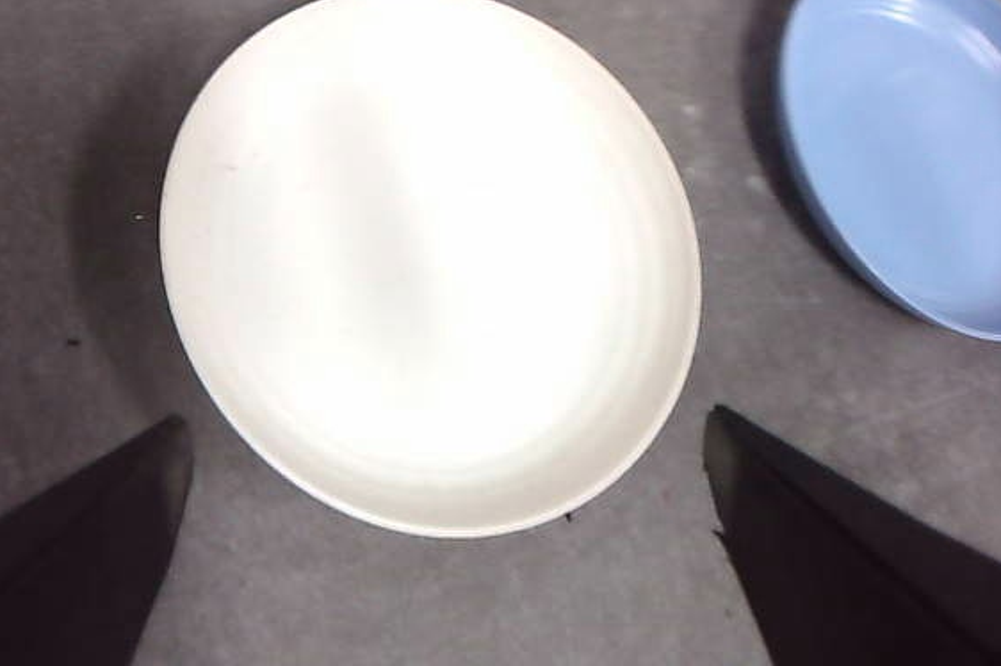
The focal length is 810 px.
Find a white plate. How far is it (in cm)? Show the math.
Position in the image: (428, 241)
Endpoints: (228, 58), (633, 463)
Size in pixels = sqrt((633 - 228)^2 + (463 - 58)^2) = 573 px
Physical size: about 20.2 cm
Distance = focal length * physical size / size in pixels = 810 * 20.2 / 573 = 28.6 cm
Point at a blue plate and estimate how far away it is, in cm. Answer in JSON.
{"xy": [919, 132], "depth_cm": 41.3}
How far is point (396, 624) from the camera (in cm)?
27.4
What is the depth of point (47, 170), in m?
0.279
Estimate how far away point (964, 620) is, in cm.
7.0
